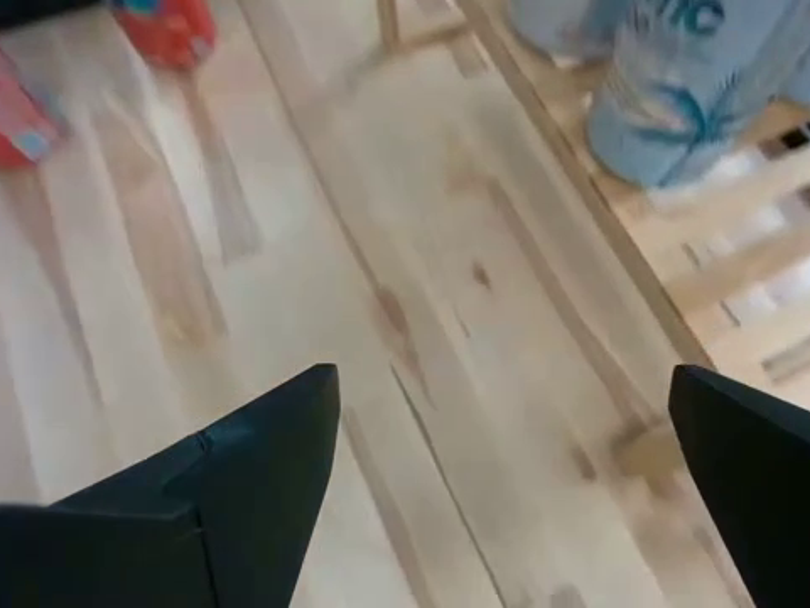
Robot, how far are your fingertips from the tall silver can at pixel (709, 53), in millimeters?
116 millimeters.
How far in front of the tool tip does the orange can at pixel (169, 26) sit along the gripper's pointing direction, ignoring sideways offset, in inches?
13.9 inches.
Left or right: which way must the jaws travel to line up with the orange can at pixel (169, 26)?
Left.
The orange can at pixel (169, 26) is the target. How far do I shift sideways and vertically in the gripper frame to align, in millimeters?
232 millimeters left; 103 millimeters up.
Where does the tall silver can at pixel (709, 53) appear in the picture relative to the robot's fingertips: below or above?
Above.
